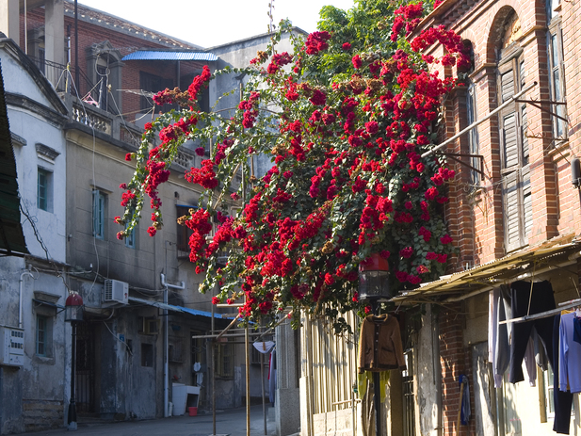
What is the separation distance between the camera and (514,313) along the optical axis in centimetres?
1296

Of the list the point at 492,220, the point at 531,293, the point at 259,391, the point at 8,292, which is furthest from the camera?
the point at 259,391

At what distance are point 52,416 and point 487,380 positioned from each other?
55.8ft

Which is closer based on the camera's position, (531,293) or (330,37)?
(531,293)

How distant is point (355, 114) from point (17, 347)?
14.3m

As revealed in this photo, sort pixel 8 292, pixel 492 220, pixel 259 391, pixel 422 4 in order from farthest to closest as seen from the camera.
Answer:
pixel 259 391, pixel 8 292, pixel 422 4, pixel 492 220

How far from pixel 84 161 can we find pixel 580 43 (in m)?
21.6

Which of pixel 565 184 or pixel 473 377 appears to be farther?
pixel 473 377

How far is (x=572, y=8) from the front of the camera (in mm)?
12651

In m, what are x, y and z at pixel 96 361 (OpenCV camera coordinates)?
(-6.01, 4.45, 32.04)

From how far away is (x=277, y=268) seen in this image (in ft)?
56.1

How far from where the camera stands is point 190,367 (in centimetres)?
3610

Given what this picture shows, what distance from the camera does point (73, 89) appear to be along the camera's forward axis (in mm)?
34450

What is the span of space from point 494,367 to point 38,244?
1818 centimetres

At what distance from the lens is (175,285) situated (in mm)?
35182

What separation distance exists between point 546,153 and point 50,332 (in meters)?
19.5

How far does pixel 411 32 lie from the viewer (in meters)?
17.7

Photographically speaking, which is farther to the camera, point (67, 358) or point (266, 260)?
point (67, 358)

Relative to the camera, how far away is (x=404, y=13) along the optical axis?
59.0ft

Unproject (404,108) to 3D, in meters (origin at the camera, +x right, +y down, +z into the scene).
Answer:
(1.86, -1.79, 16.60)

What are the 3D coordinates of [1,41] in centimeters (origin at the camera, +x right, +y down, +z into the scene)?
(-756, -462, 2739)

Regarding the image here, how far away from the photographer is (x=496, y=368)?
13.0 m

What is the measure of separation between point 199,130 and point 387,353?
5.93 meters
